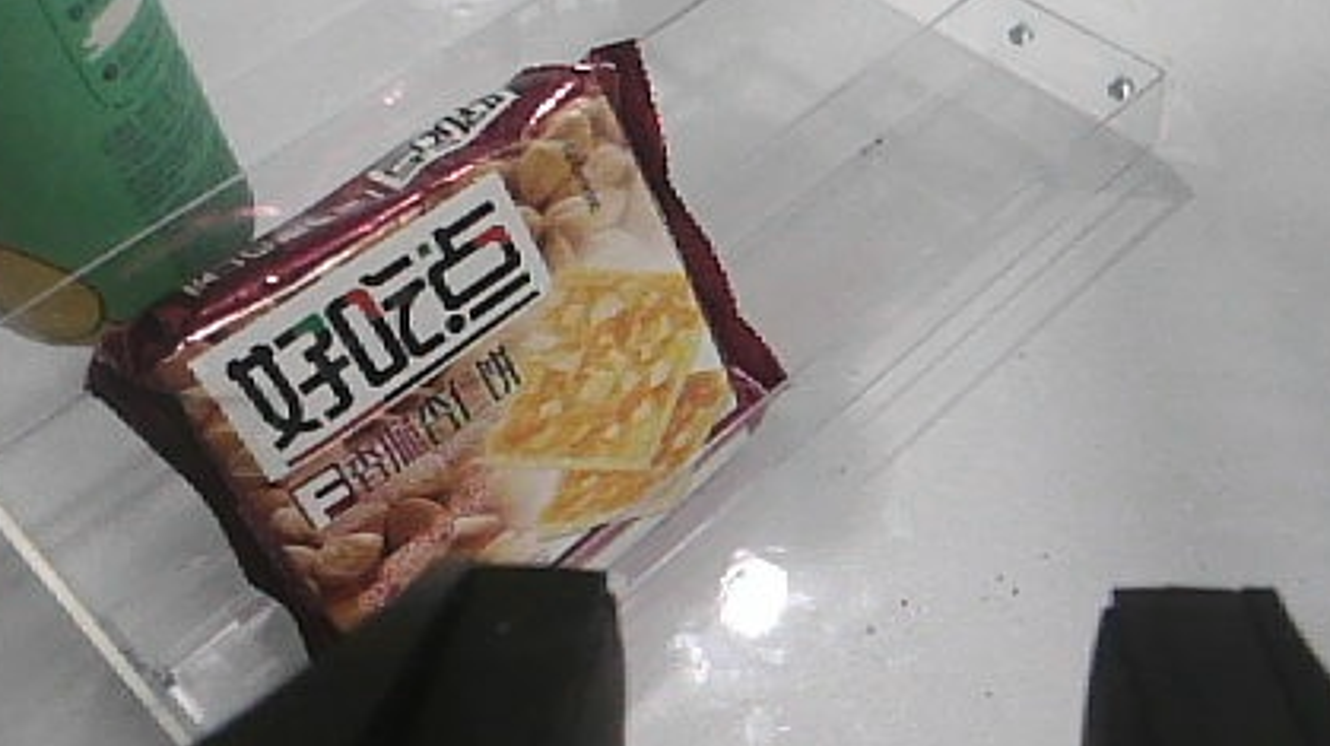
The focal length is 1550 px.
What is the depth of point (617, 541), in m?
0.424
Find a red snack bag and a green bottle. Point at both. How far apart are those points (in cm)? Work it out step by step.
Red snack bag: at (490, 353), depth ≈ 37.4 cm
Green bottle: at (30, 106), depth ≈ 31.5 cm
Difference in the image plane ≈ 9.3 cm
Depth difference = 37.4 - 31.5 = 5.9 cm
Total distance = √(difference in the image plane² + depth difference²) = √(9.3² + 5.9²) = 11.0 cm
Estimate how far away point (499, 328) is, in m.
0.374
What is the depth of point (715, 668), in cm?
41.5
